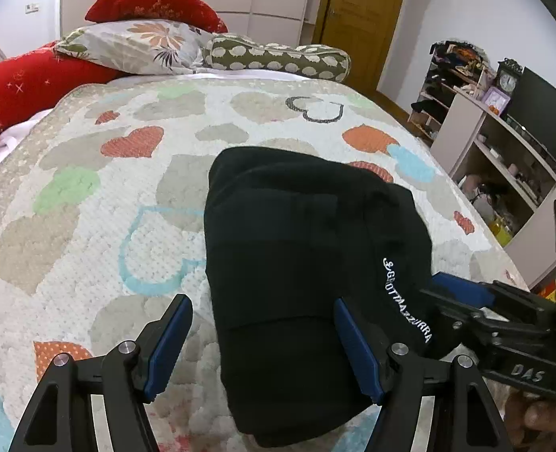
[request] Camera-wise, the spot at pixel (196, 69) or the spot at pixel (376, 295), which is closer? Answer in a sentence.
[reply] The spot at pixel (196, 69) and the spot at pixel (376, 295) differ in depth, and the closer of them is the spot at pixel (376, 295).
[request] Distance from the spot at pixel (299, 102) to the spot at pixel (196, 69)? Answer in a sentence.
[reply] In the real scene, the spot at pixel (196, 69) and the spot at pixel (299, 102) are separated by 33.7 centimetres, point to point.
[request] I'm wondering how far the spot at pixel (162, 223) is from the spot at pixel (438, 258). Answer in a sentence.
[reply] The distance separating the spot at pixel (438, 258) and the spot at pixel (162, 223) is roughly 27.6 centimetres.
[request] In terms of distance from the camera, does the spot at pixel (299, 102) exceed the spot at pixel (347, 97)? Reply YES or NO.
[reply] NO
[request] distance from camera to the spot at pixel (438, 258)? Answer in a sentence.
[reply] Judging by eye, the spot at pixel (438, 258) is 22.2 centimetres from the camera.
